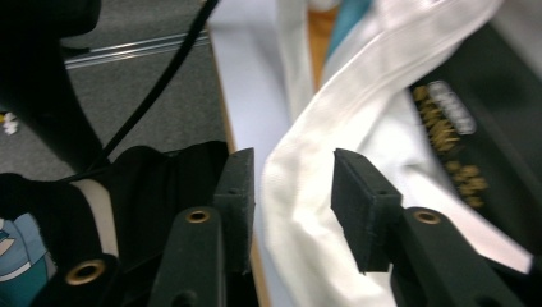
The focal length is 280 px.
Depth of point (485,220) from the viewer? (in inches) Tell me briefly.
The distance between the lens and point (485,220) is 6.3 in.

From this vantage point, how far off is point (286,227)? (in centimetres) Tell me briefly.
The camera is separated from point (286,227) by 16.2 cm.

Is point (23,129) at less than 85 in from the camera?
yes

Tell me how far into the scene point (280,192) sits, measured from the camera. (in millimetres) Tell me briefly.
Relative to the camera, point (280,192) sits at a depth of 163 mm.

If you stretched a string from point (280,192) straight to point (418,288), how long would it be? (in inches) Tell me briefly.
As the crow flies, point (280,192) to point (418,288) is 4.2 in.

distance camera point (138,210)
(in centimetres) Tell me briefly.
The estimated depth of point (138,210) from the camera is 28.6 cm.

